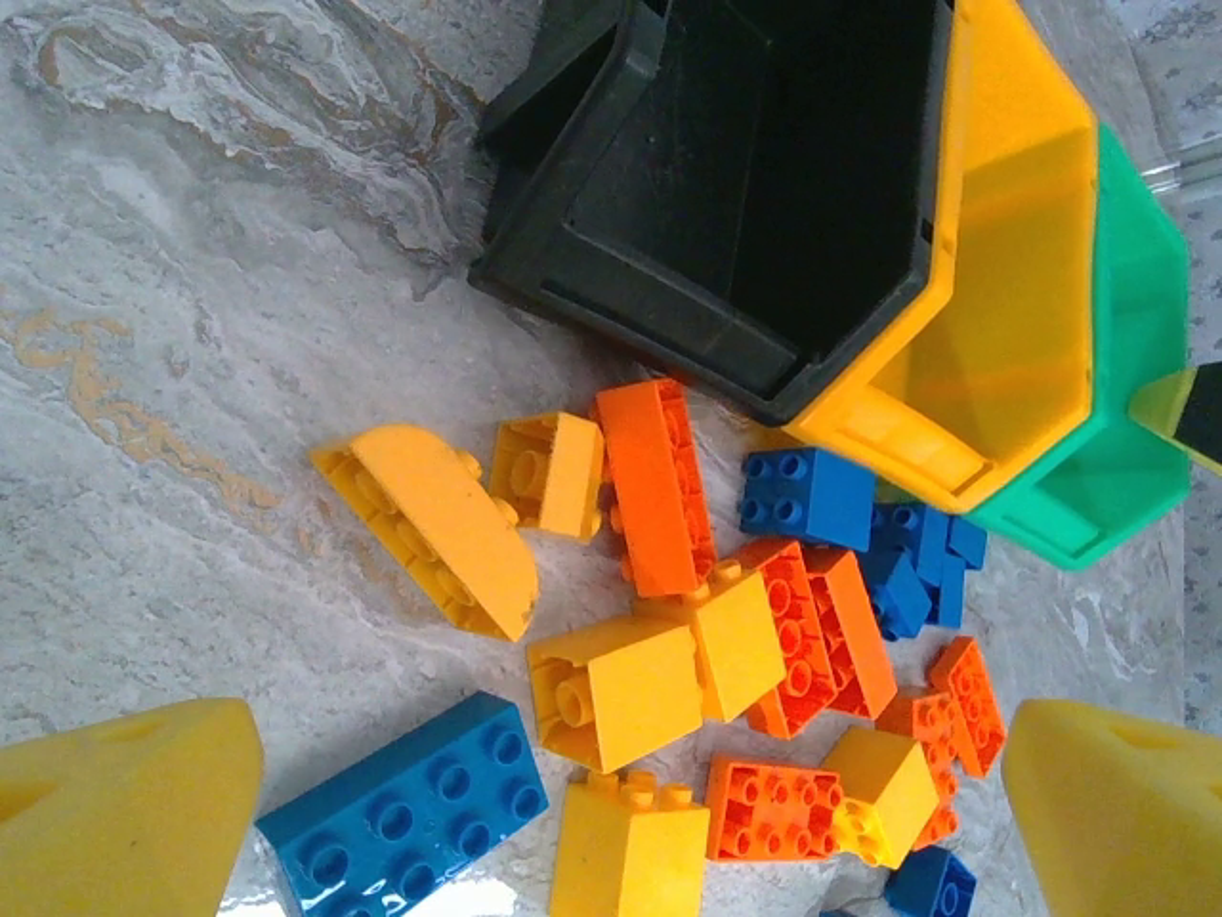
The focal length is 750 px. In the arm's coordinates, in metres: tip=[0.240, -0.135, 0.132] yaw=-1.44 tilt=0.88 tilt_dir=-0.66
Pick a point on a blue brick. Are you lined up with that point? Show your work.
Blue brick: at (401, 810)
Where the gripper would land, going straight down: (316, 648)
Gap right in the picture ≈ 0.015 m
Gap up in the picture ≈ -0.037 m
Picture right, in the arm's axes = (cos(yaw), sin(yaw)) = (cos(-1.44), sin(-1.44)) = (0.130, -0.991)
Picture up, in the arm's axes = (-sin(yaw), cos(yaw)) = (0.991, 0.130)
Move = gap right × picture right + gap up × picture up = 0.015 × (0.130, -0.991) + (-0.037) × (0.991, 0.130) = (-0.035, -0.020) m
Goal = tip + move = (0.240, -0.135) + (-0.035, -0.020) = (0.205, -0.155) m
Distance to move = √((-0.035)² + (-0.020)²) = 0.040 m
Lined up (within 0.02 m)? 0.040 ≥ 0.02, so no
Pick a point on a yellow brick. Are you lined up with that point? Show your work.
Yellow brick: at (615, 692)
Where the gripper would land, going straight down: (316, 648)
Gap right in the picture ≈ 0.071 m
Gap up in the picture ≈ -0.014 m
Picture right, in the arm's axes = (cos(yaw), sin(yaw)) = (cos(-1.44), sin(-1.44)) = (0.130, -0.991)
Picture up, in the arm's axes = (-sin(yaw), cos(yaw)) = (0.991, 0.130)
Move = gap right × picture right + gap up × picture up = 0.071 × (0.130, -0.991) + (-0.014) × (0.991, 0.130) = (-0.005, -0.072) m
Goal = tip + move = (0.240, -0.135) + (-0.005, -0.072) = (0.235, -0.207) m
Distance to move = √((-0.005)² + (-0.072)²) = 0.072 m
Lined up (within 0.02 m)? 0.072 ≥ 0.02, so no
